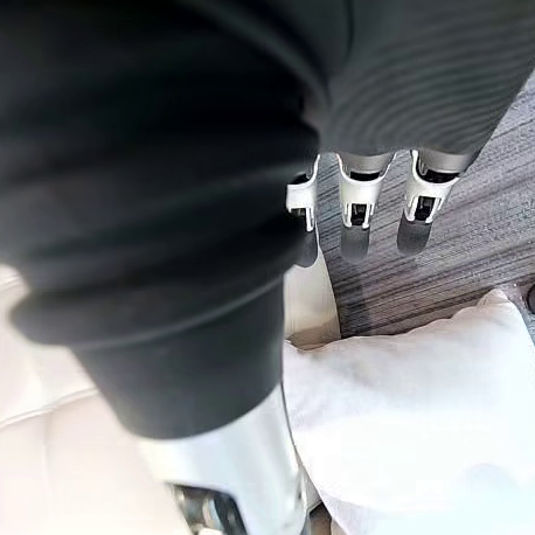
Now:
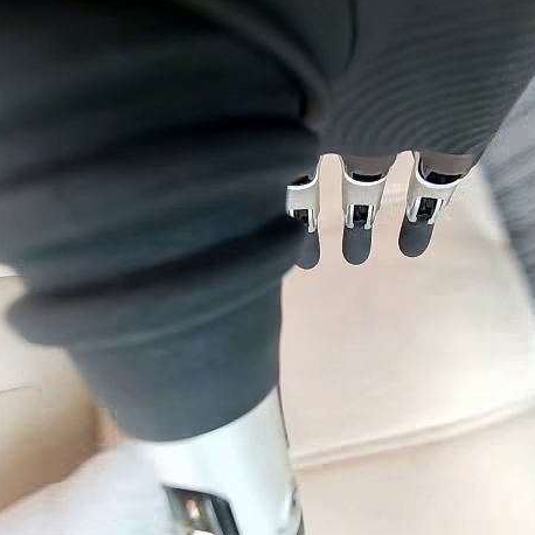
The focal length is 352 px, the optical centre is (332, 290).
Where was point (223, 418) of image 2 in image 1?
on the gripper
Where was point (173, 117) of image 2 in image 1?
on the gripper
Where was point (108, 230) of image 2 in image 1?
on the gripper
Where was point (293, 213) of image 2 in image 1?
on the gripper
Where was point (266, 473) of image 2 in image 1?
on the gripper
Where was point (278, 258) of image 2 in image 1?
on the gripper
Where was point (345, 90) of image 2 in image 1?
on the gripper
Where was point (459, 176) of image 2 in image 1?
on the gripper
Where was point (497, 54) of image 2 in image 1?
on the gripper
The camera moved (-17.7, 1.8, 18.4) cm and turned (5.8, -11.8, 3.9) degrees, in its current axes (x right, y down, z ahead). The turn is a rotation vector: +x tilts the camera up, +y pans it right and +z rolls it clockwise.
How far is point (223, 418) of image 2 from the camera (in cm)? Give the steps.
In image 1: it moves with the camera, so can't triangulate
Depth ≈ 6.7 cm
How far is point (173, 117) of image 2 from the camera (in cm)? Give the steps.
In image 1: it moves with the camera, so can't triangulate
Depth ≈ 4.7 cm
